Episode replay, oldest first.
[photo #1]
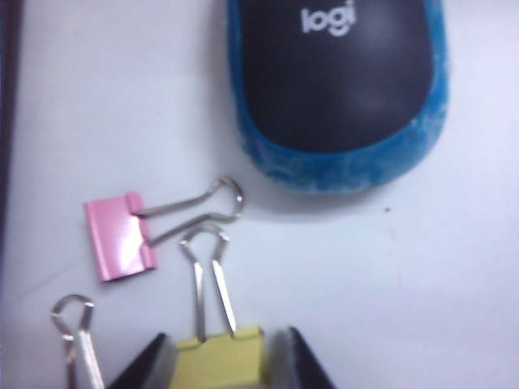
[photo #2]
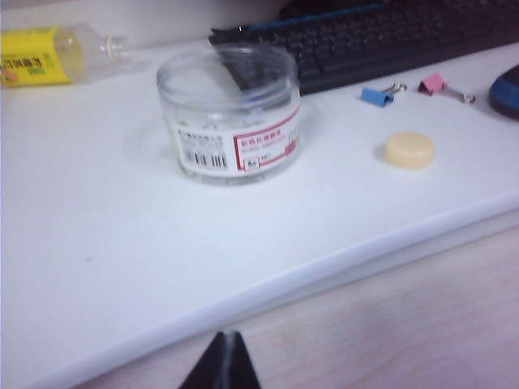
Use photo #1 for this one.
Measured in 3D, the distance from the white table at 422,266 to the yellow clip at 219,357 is 0.061 metres.
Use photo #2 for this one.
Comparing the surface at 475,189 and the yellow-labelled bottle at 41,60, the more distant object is the yellow-labelled bottle at 41,60.
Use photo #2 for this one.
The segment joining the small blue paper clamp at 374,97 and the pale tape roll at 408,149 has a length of 0.097 metres.
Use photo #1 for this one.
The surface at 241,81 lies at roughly 0.090 metres from the camera.
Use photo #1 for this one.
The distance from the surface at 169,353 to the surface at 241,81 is 0.072 metres.
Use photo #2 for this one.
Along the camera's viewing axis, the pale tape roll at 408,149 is 0.261 metres out.
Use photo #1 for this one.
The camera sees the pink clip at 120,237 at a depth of 0.115 metres.
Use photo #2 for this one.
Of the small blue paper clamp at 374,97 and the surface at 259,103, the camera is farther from the small blue paper clamp at 374,97.
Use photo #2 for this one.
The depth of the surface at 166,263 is 0.211 metres.
